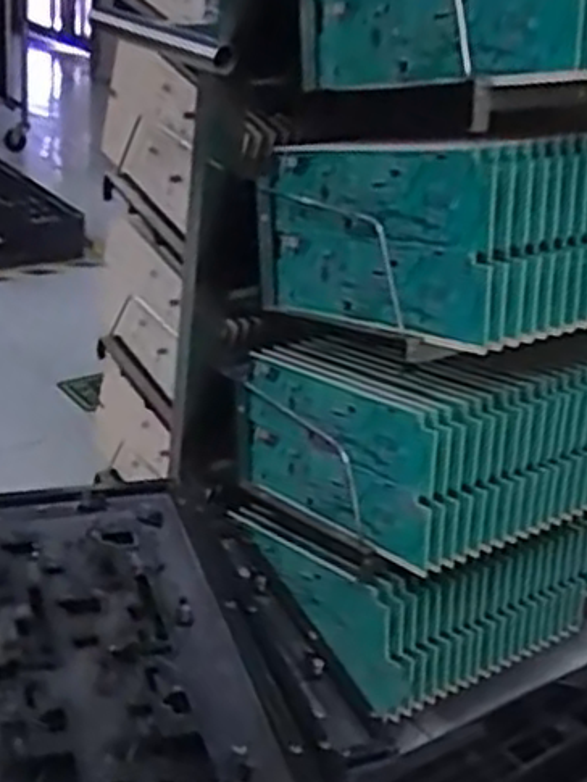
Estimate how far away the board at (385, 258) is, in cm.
87.7
